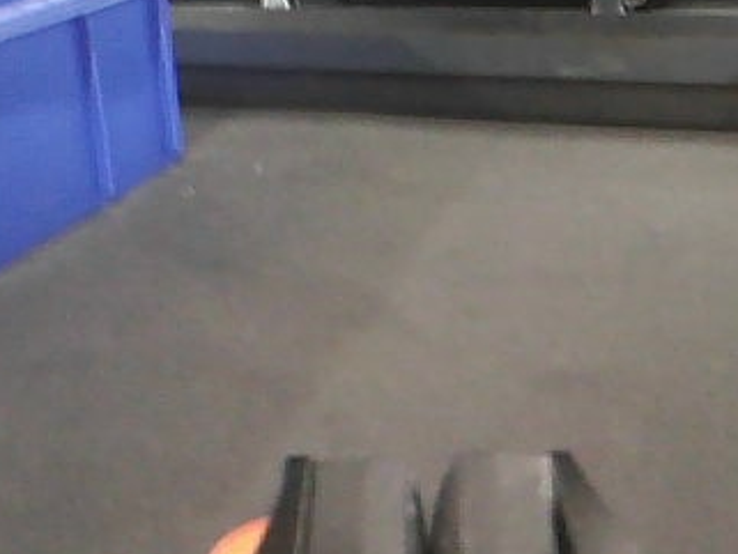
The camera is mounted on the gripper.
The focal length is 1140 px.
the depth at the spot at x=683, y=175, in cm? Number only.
86
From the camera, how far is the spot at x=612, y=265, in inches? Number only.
29
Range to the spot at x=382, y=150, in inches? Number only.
38
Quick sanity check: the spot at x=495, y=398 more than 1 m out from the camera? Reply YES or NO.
NO
